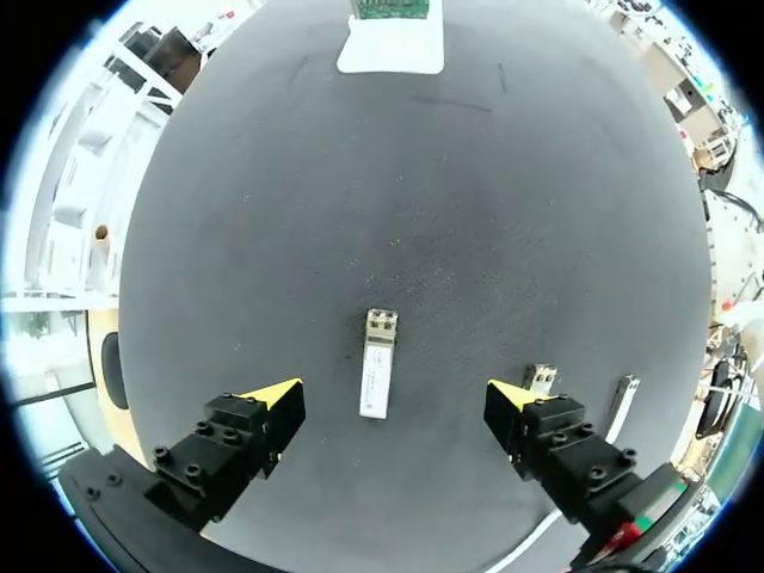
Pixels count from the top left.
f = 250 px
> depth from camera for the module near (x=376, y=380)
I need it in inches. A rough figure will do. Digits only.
5
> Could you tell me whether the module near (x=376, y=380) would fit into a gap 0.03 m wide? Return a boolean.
true
